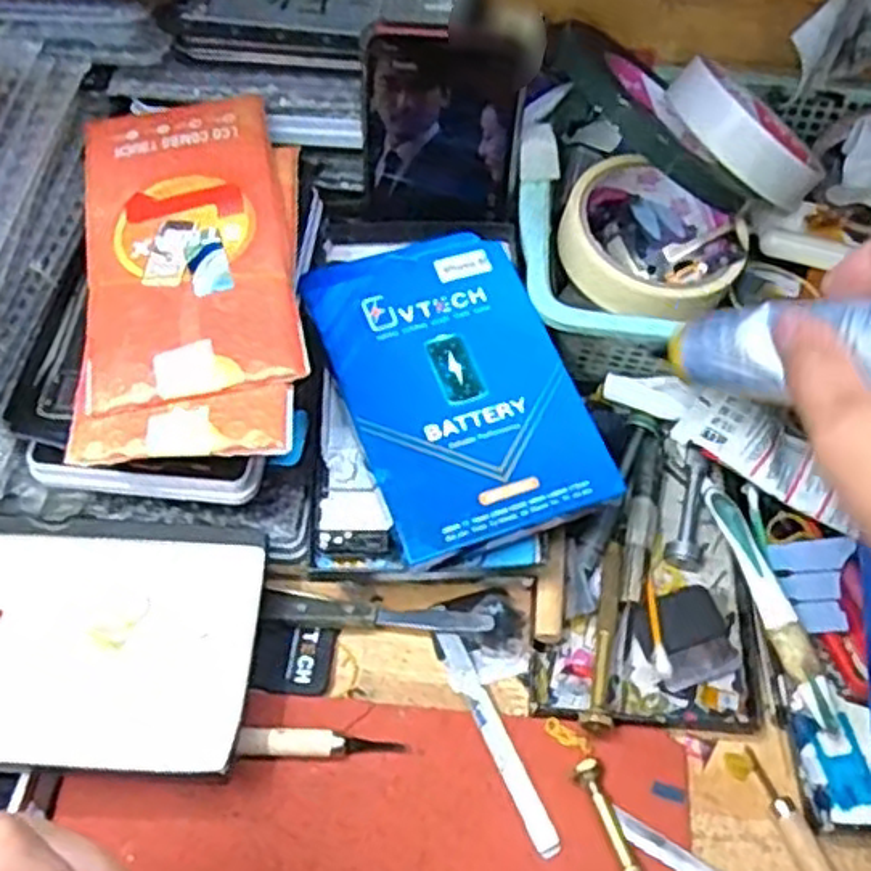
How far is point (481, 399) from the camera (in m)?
0.409
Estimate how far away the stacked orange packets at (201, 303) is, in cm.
40.3
